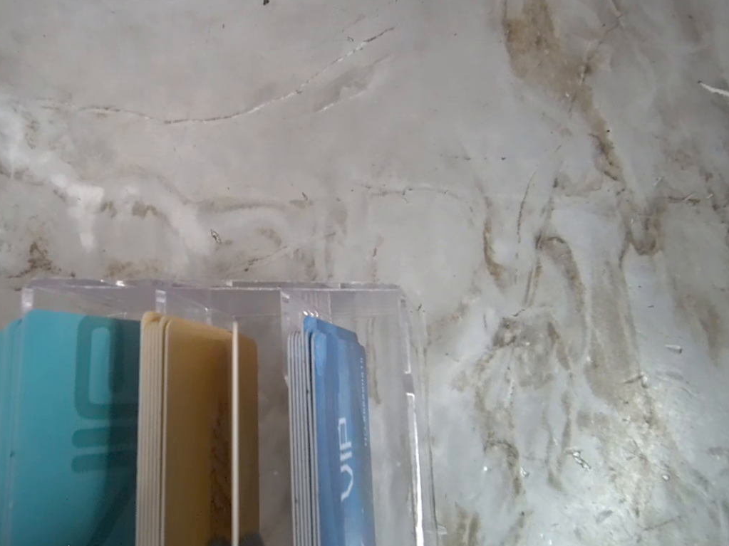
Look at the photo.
- Where along the depth axis is pixel <389, 393>, counting from the camera?
- about 17.9cm
- Where along the depth axis is pixel <254, 26>, counting from the camera?
- about 20.1cm
- Where along the depth axis is pixel <559, 53>, counting from the camera?
- about 22.4cm
